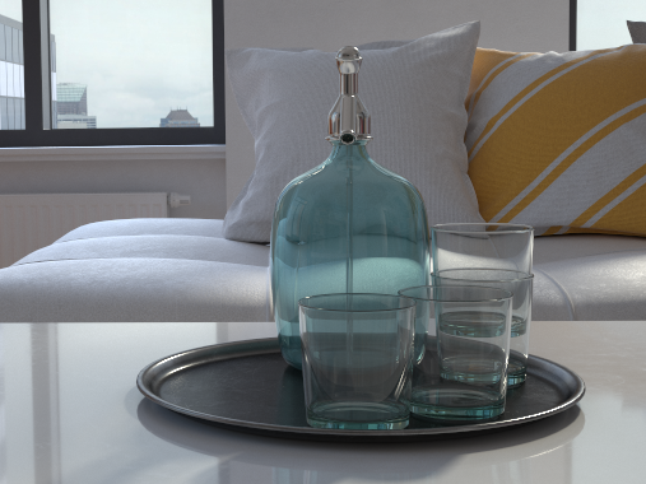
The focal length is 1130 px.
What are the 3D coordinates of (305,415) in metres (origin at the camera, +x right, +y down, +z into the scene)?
(-0.01, 0.12, 0.78)

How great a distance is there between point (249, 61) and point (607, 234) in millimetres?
818

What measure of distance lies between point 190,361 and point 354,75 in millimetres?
271

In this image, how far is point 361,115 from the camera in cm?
91

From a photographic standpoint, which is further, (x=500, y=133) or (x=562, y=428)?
(x=500, y=133)

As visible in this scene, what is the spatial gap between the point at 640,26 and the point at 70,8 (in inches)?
79.7

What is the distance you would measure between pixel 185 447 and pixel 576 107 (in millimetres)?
1625

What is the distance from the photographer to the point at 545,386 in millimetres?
874

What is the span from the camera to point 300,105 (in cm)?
223

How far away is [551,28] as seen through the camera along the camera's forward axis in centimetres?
336

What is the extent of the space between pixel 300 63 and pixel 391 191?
1.45 m

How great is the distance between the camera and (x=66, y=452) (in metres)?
0.69

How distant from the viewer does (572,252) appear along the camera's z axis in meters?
2.02

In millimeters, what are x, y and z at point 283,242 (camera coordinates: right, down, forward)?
(-32, 0, 899)

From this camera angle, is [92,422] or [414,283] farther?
[414,283]

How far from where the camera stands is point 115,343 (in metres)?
1.05

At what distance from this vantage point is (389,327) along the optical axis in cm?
72

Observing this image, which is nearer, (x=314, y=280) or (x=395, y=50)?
(x=314, y=280)

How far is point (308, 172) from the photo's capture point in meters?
0.92

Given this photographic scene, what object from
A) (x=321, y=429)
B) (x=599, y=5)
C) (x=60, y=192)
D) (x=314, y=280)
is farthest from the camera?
(x=599, y=5)

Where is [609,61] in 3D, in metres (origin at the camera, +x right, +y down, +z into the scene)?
(0.55, -0.35, 2.25)

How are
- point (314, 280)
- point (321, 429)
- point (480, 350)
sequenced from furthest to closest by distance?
point (314, 280) → point (480, 350) → point (321, 429)

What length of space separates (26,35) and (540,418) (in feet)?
10.4
